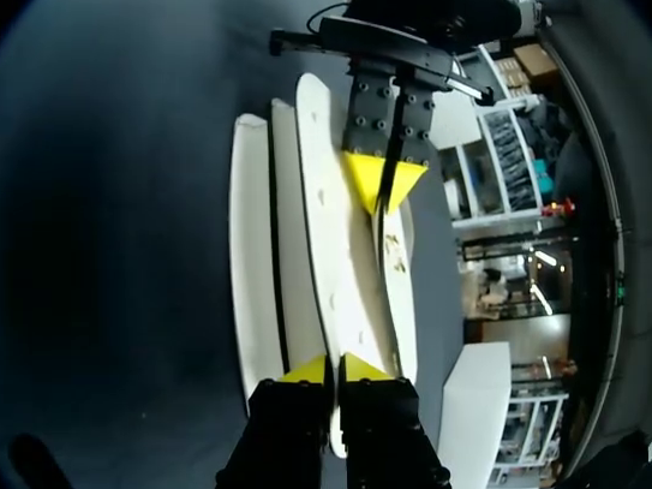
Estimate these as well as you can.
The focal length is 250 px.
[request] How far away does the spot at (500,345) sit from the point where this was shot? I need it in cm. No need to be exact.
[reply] 56 cm
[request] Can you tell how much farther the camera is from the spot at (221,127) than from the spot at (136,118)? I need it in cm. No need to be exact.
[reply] 4 cm
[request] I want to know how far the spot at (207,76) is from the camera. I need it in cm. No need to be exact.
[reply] 12 cm
